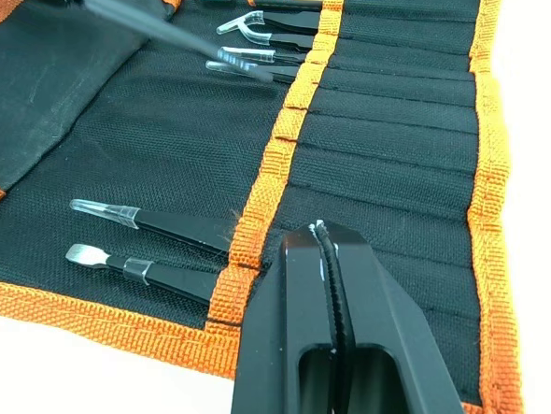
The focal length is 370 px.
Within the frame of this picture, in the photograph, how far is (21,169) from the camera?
13.6cm

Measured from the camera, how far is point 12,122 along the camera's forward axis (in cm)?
14.3

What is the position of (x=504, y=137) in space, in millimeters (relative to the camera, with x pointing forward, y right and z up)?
(124, 79, 24)

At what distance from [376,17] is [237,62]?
76mm

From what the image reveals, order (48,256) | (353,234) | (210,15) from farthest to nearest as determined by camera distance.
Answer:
1. (210,15)
2. (48,256)
3. (353,234)

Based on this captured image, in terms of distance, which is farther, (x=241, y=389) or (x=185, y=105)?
(x=185, y=105)

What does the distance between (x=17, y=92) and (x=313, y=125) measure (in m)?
0.121

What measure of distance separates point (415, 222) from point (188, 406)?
0.268ft

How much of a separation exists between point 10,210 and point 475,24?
8.07 inches

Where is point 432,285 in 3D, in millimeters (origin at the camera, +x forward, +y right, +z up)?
(98, 43, -21)

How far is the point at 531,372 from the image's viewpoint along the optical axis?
0.280ft

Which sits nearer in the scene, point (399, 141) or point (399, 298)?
point (399, 298)

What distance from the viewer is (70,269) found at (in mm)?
114

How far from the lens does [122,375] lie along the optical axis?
0.097 meters

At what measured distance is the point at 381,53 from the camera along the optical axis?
16.3 cm

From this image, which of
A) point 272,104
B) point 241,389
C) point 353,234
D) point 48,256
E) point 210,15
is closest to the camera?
point 241,389

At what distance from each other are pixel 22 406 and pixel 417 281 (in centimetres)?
11.0

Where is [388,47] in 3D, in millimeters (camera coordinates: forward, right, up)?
(164, 51, 72)

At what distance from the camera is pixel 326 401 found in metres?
0.060

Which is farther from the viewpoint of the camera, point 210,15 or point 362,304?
point 210,15

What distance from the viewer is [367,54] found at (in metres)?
0.163

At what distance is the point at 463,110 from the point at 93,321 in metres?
0.144

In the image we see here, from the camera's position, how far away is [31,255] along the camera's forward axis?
11.8cm
